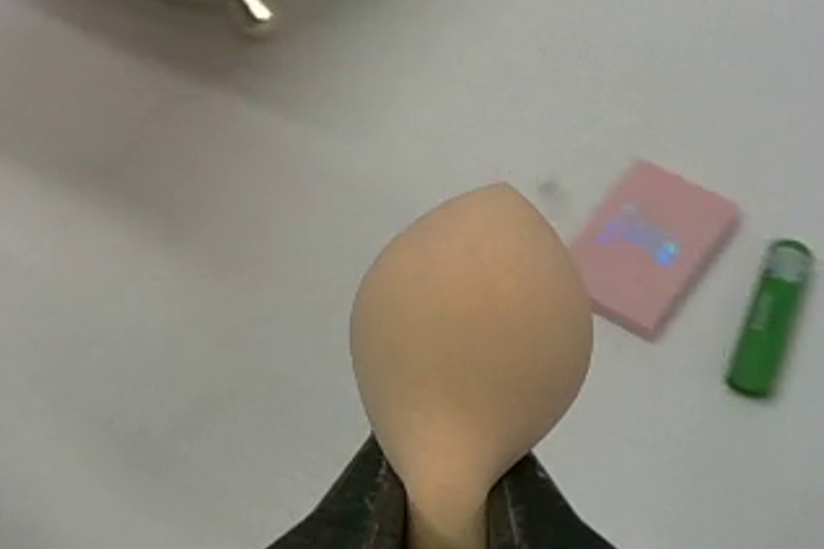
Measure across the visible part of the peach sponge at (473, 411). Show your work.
Actual size: about 2.6 cm
Endpoints: (374, 434), (578, 387)
Size in the image = sqrt((578 - 374)^2 + (434 - 387)^2) = 209 px
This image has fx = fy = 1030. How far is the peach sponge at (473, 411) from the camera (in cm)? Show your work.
Depth = focal length * actual size / size in the image = 1030 * 2.6 / 209 = 12.8 cm
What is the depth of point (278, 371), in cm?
43.9
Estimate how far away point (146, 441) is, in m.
0.43
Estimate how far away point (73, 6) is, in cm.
57.9
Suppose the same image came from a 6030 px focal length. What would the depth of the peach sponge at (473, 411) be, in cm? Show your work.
Depth = focal length * actual size / size in the image = 6030 * 2.6 / 209 = 75.0 cm
